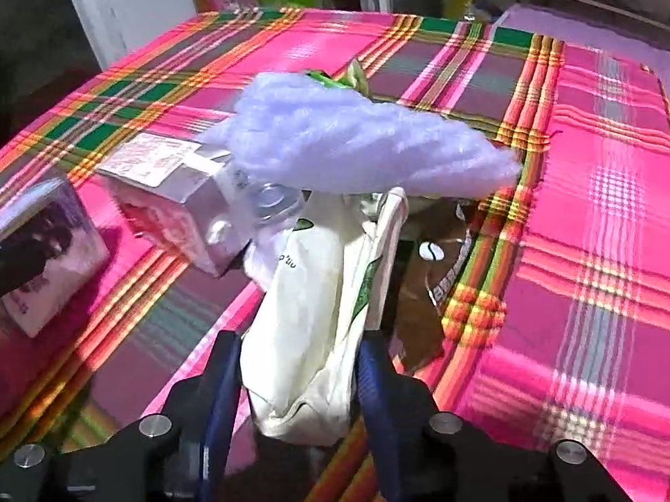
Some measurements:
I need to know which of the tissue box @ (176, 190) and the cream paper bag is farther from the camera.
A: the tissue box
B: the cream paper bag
A
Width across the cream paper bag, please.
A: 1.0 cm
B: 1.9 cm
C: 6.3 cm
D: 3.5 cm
D
